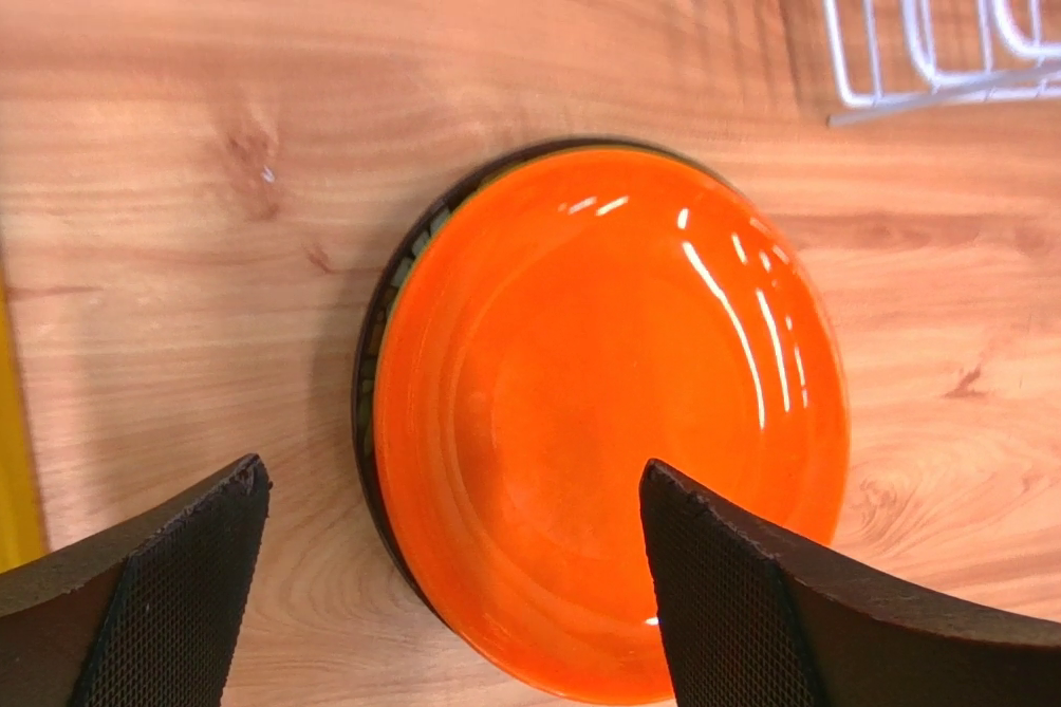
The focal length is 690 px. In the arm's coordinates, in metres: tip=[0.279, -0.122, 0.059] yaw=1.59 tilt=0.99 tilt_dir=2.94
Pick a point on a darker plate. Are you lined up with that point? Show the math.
Darker plate: at (370, 365)
Spot straight below the gripper: (420, 469)
Gap right in the picture ≈ -0.013 m
Gap up in the picture ≈ 0.026 m
Picture right, in the arm's axes = (cos(yaw), sin(yaw)) = (cos(1.59), sin(1.59)) = (-0.019, 1.000)
Picture up, in the arm's axes = (-sin(yaw), cos(yaw)) = (-1.000, -0.019)
Move = gap right × picture right + gap up × picture up = -0.013 × (-0.019, 1.000) + 0.026 × (-1.000, -0.019) = (-0.026, -0.013) m
Target = tip + move = (0.279, -0.122) + (-0.026, -0.013) = (0.253, -0.135) m
Length of the move = √((-0.026)² + (-0.013)²) = 0.029 m
Lined up (within 0.02 m)? 0.029 ≥ 0.02, so no
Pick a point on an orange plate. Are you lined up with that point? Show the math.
Orange plate: at (611, 412)
Spot straight below the gripper: (420, 469)
Gap right in the picture ≈ 0.063 m
Gap up in the picture ≈ 0.016 m
Picture right, in the arm's axes = (cos(yaw), sin(yaw)) = (cos(1.59), sin(1.59)) = (-0.019, 1.000)
Picture up, in the arm's axes = (-sin(yaw), cos(yaw)) = (-1.000, -0.019)
Move = gap right × picture right + gap up × picture up = 0.063 × (-0.019, 1.000) + 0.016 × (-1.000, -0.019) = (-0.017, 0.063) m
Target = tip + move = (0.279, -0.122) + (-0.017, 0.063) = (0.262, -0.059) m
Length of the move = √((-0.017)² + 0.063²) = 0.065 m
Lined up (within 0.02 m)? 0.065 ≥ 0.02, so no
